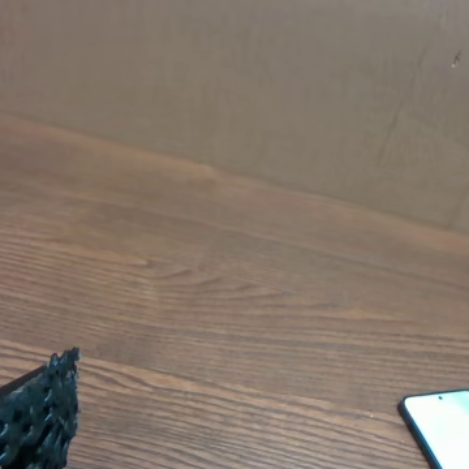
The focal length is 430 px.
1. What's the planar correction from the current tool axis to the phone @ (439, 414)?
Right 0.119 m, down 0.189 m.
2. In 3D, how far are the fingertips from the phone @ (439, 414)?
About 0.272 m.
